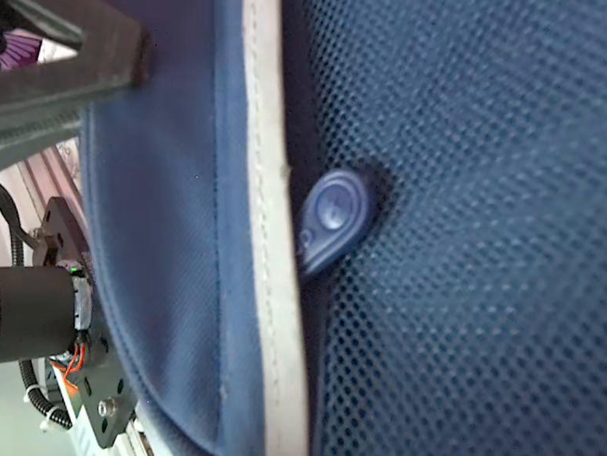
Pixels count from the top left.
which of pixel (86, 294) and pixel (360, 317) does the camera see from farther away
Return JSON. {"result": "pixel (86, 294)"}
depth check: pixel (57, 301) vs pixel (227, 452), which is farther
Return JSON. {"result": "pixel (57, 301)"}
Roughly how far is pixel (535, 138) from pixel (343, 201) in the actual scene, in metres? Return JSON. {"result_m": 0.033}
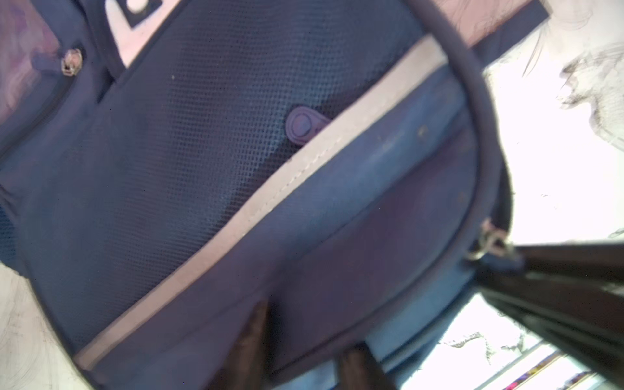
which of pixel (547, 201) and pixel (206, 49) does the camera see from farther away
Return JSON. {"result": "pixel (547, 201)"}
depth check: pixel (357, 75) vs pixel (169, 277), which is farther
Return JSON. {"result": "pixel (169, 277)"}
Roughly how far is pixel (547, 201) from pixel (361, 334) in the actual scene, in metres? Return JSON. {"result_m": 0.265}
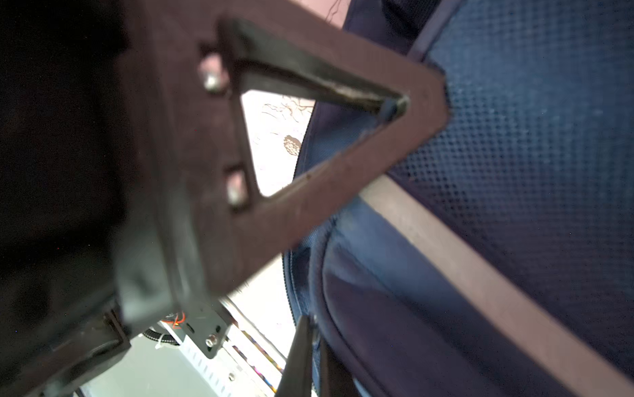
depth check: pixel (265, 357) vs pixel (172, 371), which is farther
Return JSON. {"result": "pixel (172, 371)"}
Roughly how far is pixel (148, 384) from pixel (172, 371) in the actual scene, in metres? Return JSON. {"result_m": 0.083}
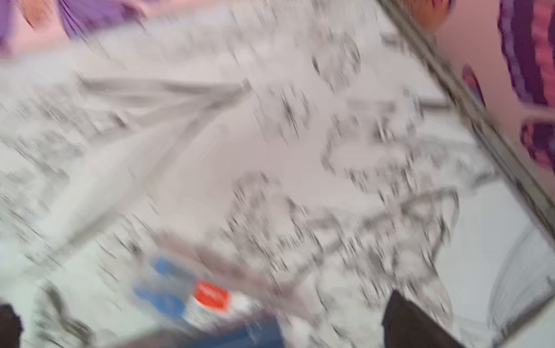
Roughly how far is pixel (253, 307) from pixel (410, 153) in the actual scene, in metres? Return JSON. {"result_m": 0.177}
